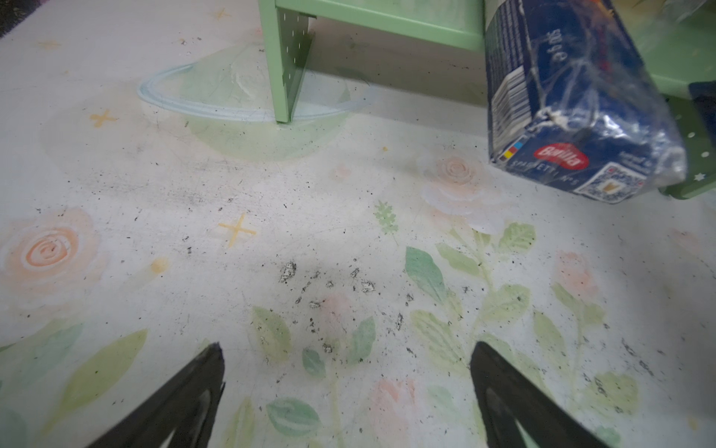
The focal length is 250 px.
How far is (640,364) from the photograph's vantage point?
8.31 inches

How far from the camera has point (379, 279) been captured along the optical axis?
8.54 inches

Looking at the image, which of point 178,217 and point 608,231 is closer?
point 178,217

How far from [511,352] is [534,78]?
7.46 inches

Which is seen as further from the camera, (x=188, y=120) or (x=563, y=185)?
(x=188, y=120)

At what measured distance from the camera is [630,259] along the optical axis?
257mm

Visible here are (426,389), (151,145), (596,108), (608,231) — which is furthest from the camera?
(608,231)

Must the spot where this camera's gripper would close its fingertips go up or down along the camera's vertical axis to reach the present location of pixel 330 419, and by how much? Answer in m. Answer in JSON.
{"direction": "down", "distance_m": 0.078}

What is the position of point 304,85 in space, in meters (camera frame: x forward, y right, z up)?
(0.316, -0.058, 0.155)

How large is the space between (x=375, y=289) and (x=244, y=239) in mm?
120

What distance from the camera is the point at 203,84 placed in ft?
0.964

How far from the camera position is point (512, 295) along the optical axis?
22.5cm

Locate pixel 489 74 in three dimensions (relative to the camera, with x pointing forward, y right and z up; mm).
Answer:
(155, 86, 82)

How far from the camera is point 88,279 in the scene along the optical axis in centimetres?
18.9

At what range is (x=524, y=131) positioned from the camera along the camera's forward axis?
0.364 ft

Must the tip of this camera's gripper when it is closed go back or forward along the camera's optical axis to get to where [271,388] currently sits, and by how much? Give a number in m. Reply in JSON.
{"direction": "forward", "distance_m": 0.078}

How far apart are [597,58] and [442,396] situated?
0.685 ft

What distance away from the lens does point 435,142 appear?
299 mm

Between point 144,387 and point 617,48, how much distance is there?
327 mm

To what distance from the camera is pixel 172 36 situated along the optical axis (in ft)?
1.065

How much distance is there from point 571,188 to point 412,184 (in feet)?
0.483

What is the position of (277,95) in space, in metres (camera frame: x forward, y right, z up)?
(0.242, -0.070, 0.109)

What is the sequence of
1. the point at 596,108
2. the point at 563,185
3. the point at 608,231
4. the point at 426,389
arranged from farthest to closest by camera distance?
the point at 608,231 → the point at 426,389 → the point at 563,185 → the point at 596,108

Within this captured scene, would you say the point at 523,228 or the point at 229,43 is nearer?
the point at 523,228

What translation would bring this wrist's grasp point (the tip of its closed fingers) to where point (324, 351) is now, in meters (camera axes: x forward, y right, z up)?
(0.092, -0.019, -0.044)

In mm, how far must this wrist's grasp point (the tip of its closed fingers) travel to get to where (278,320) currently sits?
115

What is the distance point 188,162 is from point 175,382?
225mm
